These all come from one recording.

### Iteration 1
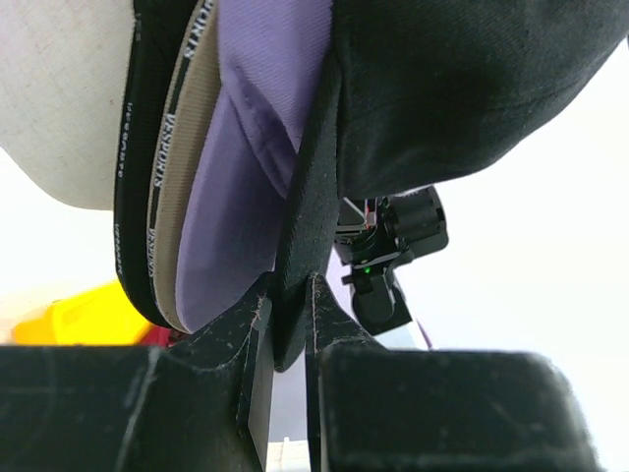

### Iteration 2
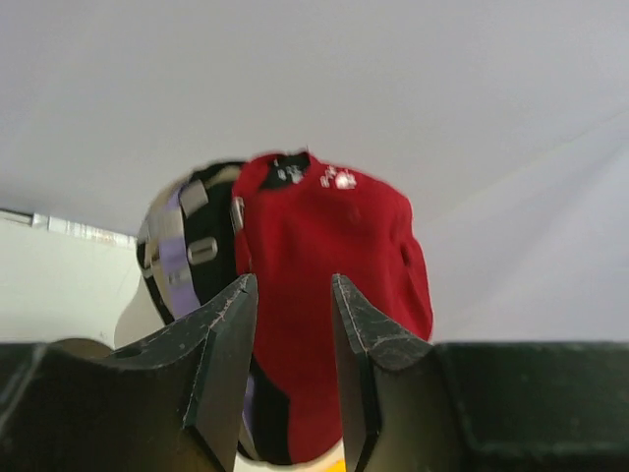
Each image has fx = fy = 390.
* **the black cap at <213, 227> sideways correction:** 0.05 metres left
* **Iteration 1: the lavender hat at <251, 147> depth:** 0.11 metres
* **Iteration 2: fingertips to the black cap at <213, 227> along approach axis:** 0.08 metres
